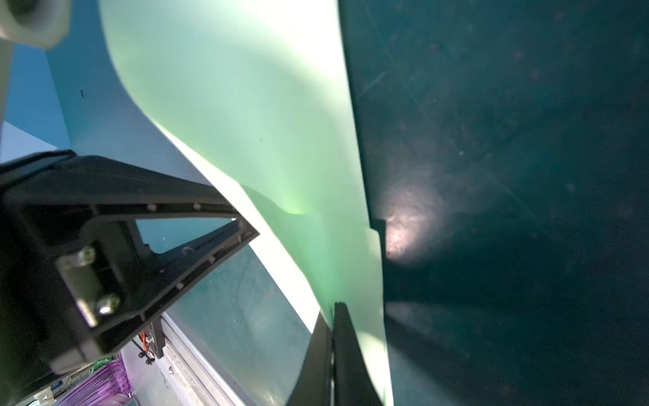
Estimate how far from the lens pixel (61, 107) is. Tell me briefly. It's about 43.2 centimeters away.
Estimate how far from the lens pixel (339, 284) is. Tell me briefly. It's about 9.5 centimeters away.
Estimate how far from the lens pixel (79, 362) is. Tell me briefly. It's about 7.7 centimeters away.
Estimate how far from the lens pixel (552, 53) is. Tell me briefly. It's about 5.0 centimeters away.
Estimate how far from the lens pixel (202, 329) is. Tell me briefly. It's about 21.5 centimeters away.
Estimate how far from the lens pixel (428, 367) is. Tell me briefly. It's about 8.4 centimeters away.
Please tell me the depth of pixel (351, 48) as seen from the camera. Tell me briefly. It's 7.6 centimeters away.
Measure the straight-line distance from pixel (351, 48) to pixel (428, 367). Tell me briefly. I'd say 11.0 centimeters.
